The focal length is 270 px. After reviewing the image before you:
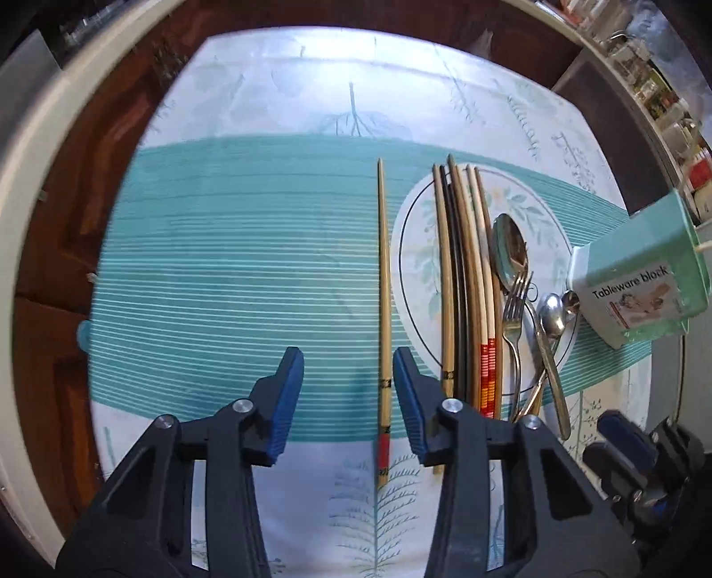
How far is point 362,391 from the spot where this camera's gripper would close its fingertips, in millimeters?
64

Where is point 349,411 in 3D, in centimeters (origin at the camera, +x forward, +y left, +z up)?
(17.5, 0.1, -8.8)

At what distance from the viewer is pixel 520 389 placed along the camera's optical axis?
18.5 centimetres

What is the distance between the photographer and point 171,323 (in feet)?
0.578

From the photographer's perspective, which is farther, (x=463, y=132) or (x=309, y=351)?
(x=463, y=132)

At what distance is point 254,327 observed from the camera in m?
0.184

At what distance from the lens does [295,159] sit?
21.4cm

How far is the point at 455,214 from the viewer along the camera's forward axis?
215 millimetres

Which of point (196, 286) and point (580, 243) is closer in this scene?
point (196, 286)

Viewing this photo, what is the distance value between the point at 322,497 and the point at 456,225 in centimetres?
23.8

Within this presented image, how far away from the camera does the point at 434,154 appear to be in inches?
9.12

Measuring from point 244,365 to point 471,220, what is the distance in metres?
0.212

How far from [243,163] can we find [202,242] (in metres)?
0.077

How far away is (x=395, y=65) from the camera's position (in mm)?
261

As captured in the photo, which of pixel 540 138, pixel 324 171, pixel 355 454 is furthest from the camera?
pixel 540 138

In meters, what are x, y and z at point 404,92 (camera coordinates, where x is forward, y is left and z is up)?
(0.248, -0.060, 0.214)

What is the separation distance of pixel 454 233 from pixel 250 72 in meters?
0.290

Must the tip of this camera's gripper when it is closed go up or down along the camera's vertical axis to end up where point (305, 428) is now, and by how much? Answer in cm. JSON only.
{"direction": "down", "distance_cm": 6.5}

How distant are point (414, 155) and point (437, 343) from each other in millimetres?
165

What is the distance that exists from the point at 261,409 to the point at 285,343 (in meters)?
0.106

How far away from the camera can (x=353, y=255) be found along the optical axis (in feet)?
0.665

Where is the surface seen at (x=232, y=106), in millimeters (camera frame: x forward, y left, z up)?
(221, 122, 183)

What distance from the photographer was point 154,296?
6.98 inches

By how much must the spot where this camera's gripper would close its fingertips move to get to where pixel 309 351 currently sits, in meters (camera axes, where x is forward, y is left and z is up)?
(0.054, 0.029, -0.012)

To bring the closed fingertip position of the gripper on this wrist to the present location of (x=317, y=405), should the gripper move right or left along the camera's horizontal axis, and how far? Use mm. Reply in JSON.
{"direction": "left", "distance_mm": 23}

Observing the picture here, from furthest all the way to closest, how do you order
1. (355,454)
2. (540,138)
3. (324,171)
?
(540,138) > (324,171) > (355,454)

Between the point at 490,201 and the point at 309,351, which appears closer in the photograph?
the point at 309,351
